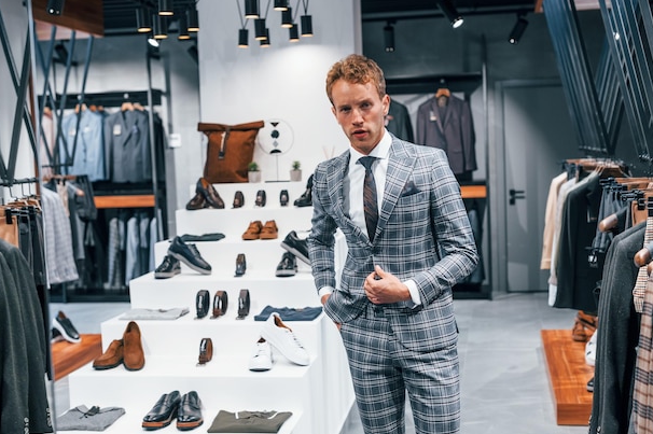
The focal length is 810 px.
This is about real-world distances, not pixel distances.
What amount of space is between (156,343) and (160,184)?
527cm

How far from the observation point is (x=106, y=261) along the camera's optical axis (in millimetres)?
9431

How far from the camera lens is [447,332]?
2.33m

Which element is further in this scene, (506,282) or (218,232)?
(506,282)

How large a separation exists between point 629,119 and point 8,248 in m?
3.51

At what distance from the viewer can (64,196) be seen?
7.65 metres

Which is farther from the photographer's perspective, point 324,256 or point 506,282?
point 506,282

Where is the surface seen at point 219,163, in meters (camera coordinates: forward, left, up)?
(6.11, 0.81, 0.41)

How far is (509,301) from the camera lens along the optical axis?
8632 mm

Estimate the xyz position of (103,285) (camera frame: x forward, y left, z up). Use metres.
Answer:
(9.48, 2.60, -0.81)

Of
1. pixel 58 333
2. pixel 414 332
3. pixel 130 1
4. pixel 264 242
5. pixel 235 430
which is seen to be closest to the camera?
pixel 414 332

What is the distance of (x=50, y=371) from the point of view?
1.69 metres

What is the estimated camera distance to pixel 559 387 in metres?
4.73

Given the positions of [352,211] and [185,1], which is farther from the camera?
[185,1]

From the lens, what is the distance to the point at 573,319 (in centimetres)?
750

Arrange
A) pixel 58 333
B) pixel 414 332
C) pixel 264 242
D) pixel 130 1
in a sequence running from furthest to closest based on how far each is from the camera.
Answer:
pixel 130 1 > pixel 58 333 > pixel 264 242 > pixel 414 332

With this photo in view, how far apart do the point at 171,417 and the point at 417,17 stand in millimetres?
6653

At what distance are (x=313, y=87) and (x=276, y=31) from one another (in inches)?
21.3

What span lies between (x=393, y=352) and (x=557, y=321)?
5.56 meters

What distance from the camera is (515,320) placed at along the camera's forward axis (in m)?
7.60

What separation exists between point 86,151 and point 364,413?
755cm

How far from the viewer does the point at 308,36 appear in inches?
245

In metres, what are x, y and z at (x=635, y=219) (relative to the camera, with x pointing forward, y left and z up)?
(2.89, -1.10, -0.01)
